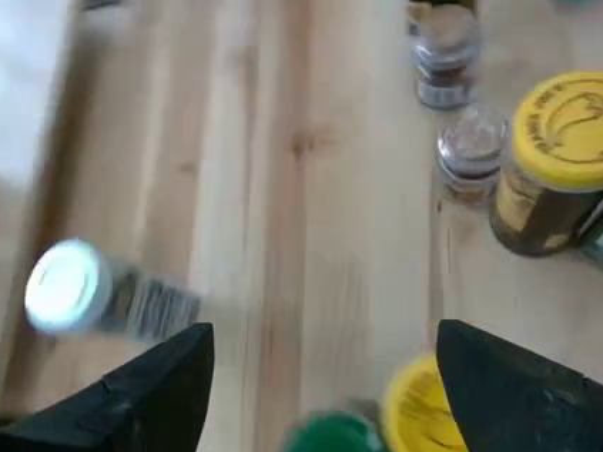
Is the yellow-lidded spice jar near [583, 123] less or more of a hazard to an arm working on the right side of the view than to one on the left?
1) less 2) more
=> 2
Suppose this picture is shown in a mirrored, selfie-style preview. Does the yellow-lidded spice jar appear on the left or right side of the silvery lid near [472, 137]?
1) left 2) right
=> 1
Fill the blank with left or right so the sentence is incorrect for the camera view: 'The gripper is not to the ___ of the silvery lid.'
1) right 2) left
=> 2
